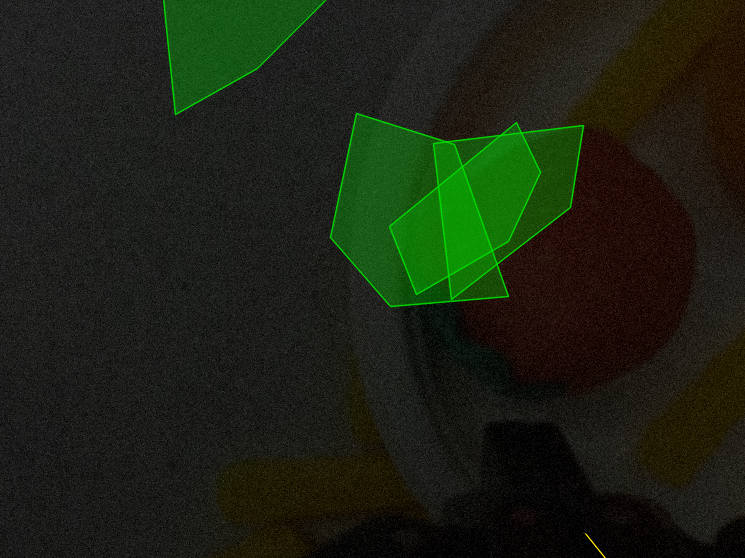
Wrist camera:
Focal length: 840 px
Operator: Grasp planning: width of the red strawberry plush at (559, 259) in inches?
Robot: 2.0 inches
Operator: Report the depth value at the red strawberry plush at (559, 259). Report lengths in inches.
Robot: 6.0 inches
